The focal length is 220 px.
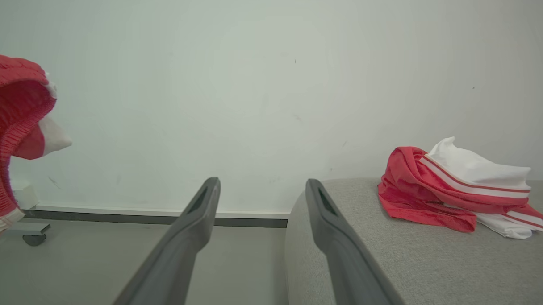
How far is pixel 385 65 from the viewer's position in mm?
651

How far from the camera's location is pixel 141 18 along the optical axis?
1.980 feet

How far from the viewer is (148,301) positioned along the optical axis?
0.170ft

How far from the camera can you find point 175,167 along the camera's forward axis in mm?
752

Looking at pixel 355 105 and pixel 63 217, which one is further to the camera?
pixel 63 217

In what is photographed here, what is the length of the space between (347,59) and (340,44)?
4.6 centimetres

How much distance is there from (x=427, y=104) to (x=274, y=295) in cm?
73.6

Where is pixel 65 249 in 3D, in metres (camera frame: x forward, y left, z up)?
(0.677, 0.713, -0.334)

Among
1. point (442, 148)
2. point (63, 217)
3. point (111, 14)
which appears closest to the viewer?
point (442, 148)

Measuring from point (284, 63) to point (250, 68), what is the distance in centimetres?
9.9

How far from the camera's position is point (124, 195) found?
0.786m

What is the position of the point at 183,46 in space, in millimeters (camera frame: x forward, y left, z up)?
(629, 251, 300)

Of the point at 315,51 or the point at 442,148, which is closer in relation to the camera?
the point at 442,148

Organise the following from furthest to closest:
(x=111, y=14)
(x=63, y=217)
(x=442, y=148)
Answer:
(x=63, y=217) > (x=111, y=14) > (x=442, y=148)

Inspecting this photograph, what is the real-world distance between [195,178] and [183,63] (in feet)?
1.227

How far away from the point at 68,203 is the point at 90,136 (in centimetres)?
32.7

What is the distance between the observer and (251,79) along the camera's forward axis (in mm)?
661

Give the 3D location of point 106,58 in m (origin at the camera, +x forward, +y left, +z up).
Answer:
(0.633, 0.487, 0.278)

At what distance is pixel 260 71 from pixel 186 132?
305mm

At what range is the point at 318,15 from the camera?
0.610 m

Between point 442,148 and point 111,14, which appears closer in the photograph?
point 442,148

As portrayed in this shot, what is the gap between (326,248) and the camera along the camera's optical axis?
80mm

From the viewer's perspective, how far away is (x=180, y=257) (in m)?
0.066
